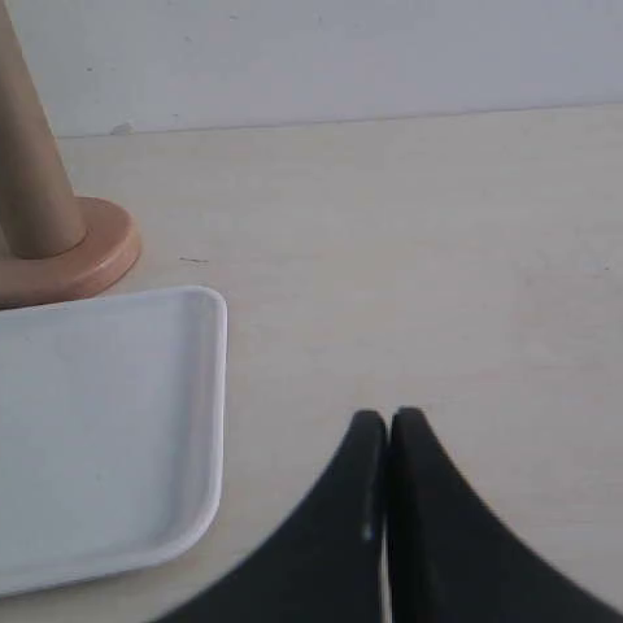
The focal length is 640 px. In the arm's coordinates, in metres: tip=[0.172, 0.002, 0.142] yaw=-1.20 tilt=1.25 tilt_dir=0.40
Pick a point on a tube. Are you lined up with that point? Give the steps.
Tube: at (20, 144)
Where the gripper would land if lowered vertically: below the image
Offset right in the image: about -0.223 m
Offset up in the image: about 0.276 m
Image right, in the arm's axes = (cos(yaw), sin(yaw)) = (cos(-1.20), sin(-1.20)) = (0.362, -0.932)
Image up, in the arm's axes = (-sin(yaw), cos(yaw)) = (0.932, 0.362)
Move = offset right * image right + offset up * image up = -0.223 * (0.362, -0.932) + 0.276 * (0.932, 0.362) = (0.177, 0.308) m
Target = tip + move = (0.172, 0.002) + (0.177, 0.308) = (0.349, 0.310) m
Length of the move = sqrt(0.177^2 + 0.308^2) = 0.355 m
Lined up (within 0.02 m)? 0.355 >= 0.02, so no
